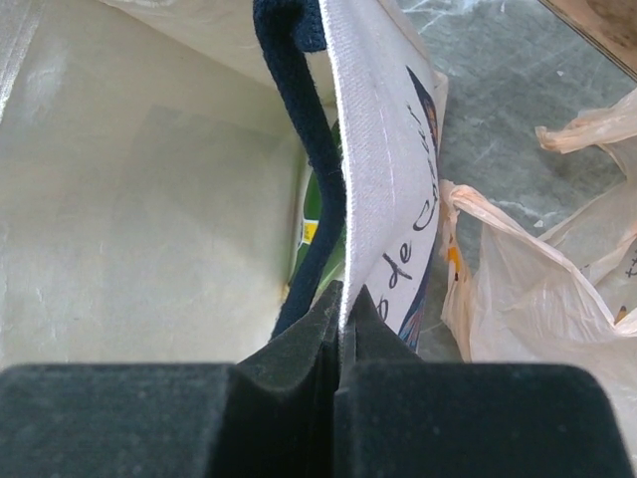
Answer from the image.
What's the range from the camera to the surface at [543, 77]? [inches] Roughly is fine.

14 in

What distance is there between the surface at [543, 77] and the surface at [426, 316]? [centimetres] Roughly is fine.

24 cm

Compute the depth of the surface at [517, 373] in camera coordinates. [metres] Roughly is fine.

0.03 m

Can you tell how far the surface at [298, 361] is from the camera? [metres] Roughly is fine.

0.08 m

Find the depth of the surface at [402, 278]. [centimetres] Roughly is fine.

15 cm

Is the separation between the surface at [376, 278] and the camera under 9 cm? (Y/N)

N

